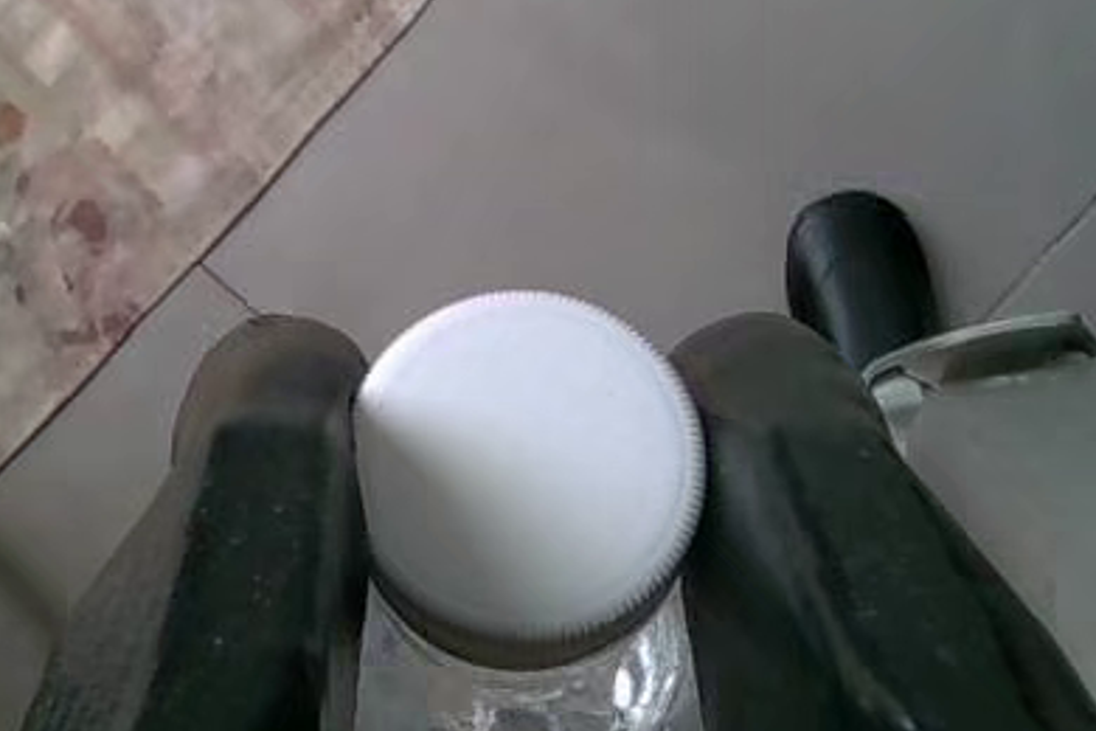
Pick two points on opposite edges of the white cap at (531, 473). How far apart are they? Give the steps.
Physical span ≈ 2.6 cm
Endpoints: (515, 292), (546, 642)
Span in pixels = √((546 − 515)² + (642 − 292)²) = 351 px
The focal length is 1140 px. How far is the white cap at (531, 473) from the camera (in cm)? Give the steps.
Distance = focal length × physical span / span in pixels = 1140 × 2.6 / 351 = 8.4 cm
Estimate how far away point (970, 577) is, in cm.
6.3
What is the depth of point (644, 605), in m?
0.08
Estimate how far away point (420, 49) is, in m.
0.62
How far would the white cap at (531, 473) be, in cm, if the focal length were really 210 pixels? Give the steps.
Distance = focal length × physical span / span in pixels = 210 × 2.6 / 351 = 1.6 cm
